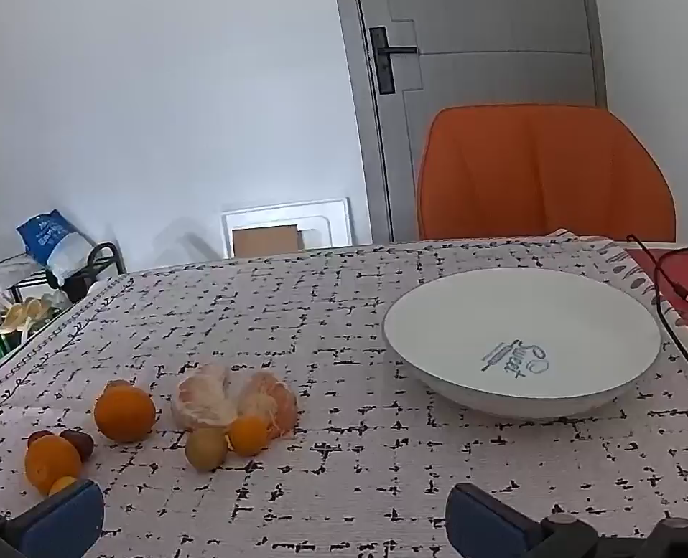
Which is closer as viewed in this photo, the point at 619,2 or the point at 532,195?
the point at 532,195

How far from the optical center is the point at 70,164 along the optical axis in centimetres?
193.2

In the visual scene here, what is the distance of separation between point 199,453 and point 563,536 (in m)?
0.27

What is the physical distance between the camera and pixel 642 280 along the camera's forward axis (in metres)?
0.48

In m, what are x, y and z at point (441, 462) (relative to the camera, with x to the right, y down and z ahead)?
(0.058, 0.104, 0.294)

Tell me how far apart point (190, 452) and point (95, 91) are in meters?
1.93

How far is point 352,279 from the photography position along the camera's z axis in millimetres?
573

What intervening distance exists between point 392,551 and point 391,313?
197 millimetres

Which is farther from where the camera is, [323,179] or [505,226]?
[323,179]

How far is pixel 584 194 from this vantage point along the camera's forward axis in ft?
2.89

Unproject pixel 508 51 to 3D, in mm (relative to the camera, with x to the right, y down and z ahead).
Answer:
(567, -780, 1647)

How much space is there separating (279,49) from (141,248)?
0.95 meters

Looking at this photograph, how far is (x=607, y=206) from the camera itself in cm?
86.5

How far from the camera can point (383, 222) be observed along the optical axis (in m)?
1.90

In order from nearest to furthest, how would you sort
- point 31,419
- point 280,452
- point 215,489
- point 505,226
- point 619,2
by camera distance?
1. point 215,489
2. point 280,452
3. point 31,419
4. point 505,226
5. point 619,2

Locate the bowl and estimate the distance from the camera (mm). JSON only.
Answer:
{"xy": [523, 343], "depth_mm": 404}

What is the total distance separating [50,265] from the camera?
1.81m

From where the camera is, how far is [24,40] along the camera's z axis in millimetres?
1745
